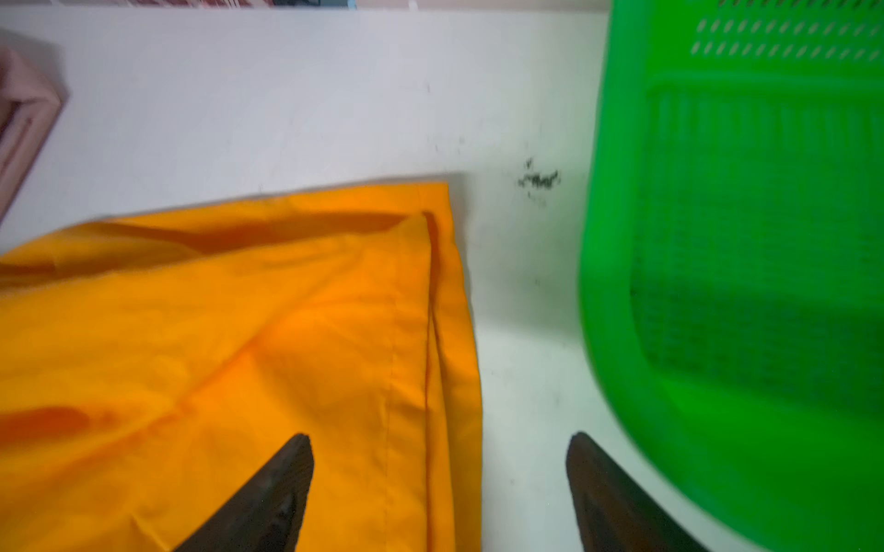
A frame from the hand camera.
Would someone who claims the basket at pixel (x=732, y=263) lies right of the image centre be mistaken?
no
Were the photo reflected across its vertical midline, where would the basket at pixel (x=732, y=263) end up, right or left?
left
